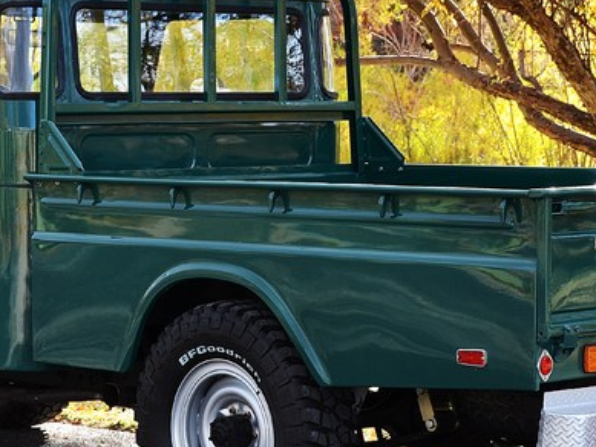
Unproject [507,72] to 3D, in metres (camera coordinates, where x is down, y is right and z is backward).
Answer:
(-1.04, 1.45, -12.35)

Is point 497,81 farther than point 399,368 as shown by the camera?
Yes

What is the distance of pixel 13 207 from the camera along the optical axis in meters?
7.08

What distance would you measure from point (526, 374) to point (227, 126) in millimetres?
2616

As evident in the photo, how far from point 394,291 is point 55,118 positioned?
6.62ft

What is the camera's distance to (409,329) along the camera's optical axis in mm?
5791

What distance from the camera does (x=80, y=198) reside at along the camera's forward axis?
6833mm

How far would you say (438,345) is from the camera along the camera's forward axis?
5728mm

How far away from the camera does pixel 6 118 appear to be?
7.14m

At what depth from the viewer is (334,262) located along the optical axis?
5954 millimetres

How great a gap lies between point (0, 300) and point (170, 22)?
1.44 m

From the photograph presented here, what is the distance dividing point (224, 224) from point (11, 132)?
4.11 ft

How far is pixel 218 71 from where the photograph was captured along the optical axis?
7.75 m

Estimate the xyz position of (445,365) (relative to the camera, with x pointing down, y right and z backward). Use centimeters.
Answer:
(46, 47, -574)

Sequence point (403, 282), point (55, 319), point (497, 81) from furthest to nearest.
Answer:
point (497, 81), point (55, 319), point (403, 282)

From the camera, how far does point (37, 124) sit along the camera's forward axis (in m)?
7.13

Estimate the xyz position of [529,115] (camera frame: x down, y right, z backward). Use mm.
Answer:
(-767, 1641, -12682)

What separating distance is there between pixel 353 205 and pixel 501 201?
2.01 ft

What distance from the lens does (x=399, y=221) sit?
5801mm

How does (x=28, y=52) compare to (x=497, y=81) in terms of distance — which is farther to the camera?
(x=497, y=81)

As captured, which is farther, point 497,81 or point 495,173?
point 497,81

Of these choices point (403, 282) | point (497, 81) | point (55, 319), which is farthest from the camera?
point (497, 81)

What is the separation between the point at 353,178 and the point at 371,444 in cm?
188
